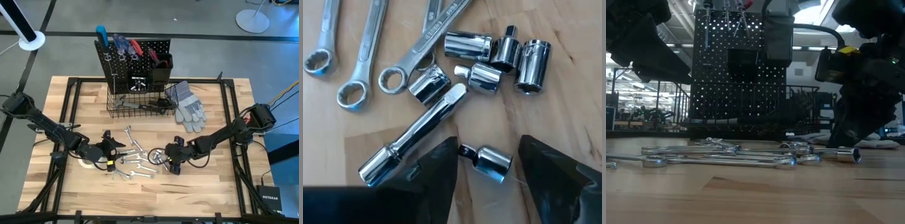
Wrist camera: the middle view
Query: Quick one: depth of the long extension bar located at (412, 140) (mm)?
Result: 102 millimetres
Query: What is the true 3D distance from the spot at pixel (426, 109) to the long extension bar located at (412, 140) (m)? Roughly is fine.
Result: 0.02 metres
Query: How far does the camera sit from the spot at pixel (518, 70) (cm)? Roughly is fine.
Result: 10 centimetres
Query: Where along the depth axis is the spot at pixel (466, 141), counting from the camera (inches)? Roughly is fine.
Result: 4 inches
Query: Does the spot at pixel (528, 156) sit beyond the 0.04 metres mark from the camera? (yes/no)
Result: yes
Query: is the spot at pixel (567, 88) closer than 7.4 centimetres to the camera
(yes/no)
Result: no
